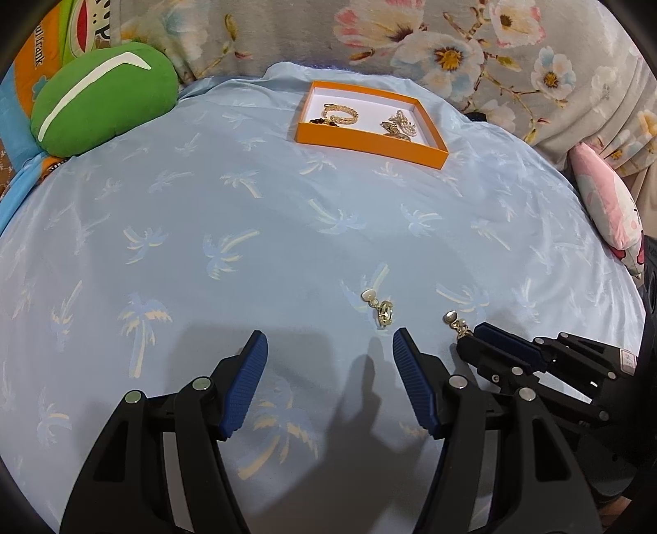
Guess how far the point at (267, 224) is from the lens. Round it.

About 19 cm.

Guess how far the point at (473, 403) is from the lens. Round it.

About 6 cm.

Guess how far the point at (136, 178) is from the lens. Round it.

About 22 cm.

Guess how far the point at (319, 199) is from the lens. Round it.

About 22 cm.

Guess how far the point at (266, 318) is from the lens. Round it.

About 14 cm.

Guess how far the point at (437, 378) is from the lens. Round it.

About 8 cm.

